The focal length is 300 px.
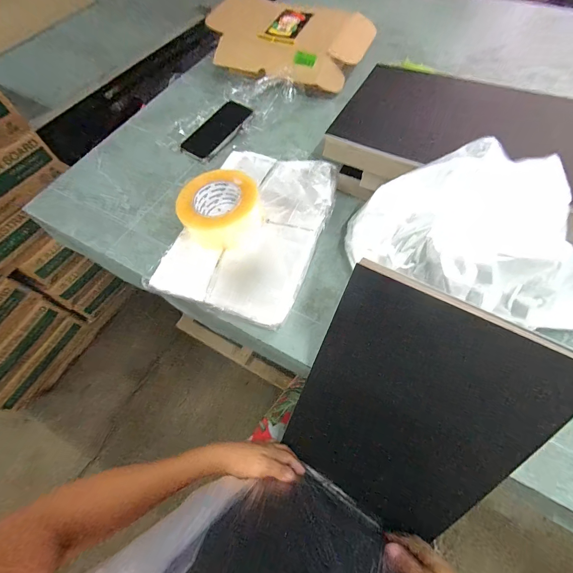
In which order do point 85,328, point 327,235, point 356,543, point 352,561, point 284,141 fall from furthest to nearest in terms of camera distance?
1. point 85,328
2. point 284,141
3. point 327,235
4. point 356,543
5. point 352,561

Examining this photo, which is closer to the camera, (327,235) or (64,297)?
(327,235)

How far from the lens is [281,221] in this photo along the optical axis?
527mm

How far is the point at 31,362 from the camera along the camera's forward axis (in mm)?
1230

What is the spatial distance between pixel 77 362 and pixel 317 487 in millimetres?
1414

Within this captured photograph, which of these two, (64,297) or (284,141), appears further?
(64,297)

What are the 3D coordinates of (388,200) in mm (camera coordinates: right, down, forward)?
(153, -128, 446)

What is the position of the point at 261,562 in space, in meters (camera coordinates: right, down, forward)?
(-0.022, 0.250, 0.264)

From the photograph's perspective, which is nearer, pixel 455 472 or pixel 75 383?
pixel 455 472

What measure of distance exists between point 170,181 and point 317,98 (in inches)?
14.93

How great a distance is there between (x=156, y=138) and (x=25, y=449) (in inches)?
54.27

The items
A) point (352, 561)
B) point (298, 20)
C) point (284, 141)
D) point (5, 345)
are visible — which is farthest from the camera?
point (5, 345)

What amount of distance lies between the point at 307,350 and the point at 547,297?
1.039 feet

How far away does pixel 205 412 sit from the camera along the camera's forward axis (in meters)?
1.295

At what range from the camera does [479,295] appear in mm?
364

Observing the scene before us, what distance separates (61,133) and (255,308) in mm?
1173

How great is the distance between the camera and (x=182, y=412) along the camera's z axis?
4.273ft

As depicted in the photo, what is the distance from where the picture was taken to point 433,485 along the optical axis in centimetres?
38.8

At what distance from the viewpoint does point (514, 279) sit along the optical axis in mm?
375

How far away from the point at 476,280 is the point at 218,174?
41.0cm

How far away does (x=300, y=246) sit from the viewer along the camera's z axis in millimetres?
491

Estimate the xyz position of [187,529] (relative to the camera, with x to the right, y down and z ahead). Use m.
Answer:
(-0.083, 0.207, 0.252)

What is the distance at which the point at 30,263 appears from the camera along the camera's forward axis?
1.064 metres
